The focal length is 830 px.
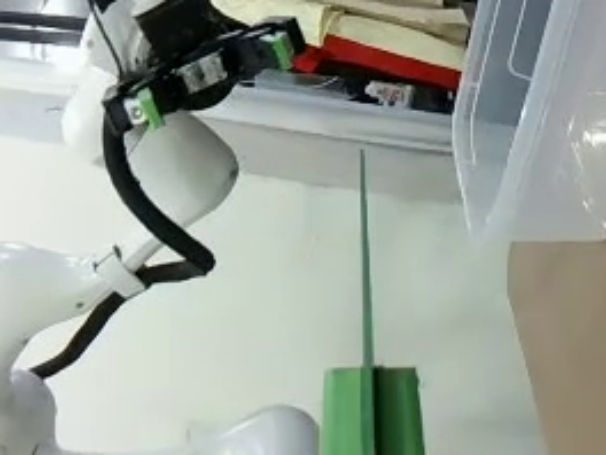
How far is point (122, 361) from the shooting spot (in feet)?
7.023

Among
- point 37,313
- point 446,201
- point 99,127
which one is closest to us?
point 99,127

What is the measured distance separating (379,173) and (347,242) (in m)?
0.181

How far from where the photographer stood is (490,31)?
0.640 metres

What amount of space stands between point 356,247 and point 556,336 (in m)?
1.252

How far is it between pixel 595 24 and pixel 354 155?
5.048 ft

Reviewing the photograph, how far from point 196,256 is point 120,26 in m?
0.203

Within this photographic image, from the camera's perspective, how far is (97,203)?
6.184 feet

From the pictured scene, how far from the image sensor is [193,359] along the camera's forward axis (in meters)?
2.113

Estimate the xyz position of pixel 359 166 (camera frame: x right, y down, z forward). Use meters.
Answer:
(0.132, -0.143, 1.950)

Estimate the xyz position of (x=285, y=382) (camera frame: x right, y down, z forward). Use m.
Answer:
(-0.047, 0.403, 2.125)

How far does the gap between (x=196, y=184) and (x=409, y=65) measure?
51.23 inches

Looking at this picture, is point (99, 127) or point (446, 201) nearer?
point (99, 127)

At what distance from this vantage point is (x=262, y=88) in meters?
2.220

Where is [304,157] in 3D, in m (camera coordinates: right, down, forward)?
(0.002, -0.164, 1.943)

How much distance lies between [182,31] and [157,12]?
0.086ft

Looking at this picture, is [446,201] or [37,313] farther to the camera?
[446,201]

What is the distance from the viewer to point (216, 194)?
0.768 meters

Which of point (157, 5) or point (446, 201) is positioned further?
point (446, 201)

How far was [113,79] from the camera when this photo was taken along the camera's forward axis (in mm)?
668

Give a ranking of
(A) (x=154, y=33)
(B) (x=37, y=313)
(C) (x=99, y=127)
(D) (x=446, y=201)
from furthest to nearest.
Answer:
(D) (x=446, y=201), (B) (x=37, y=313), (C) (x=99, y=127), (A) (x=154, y=33)

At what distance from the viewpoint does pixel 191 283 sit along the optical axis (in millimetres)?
1998

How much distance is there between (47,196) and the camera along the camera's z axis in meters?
1.888
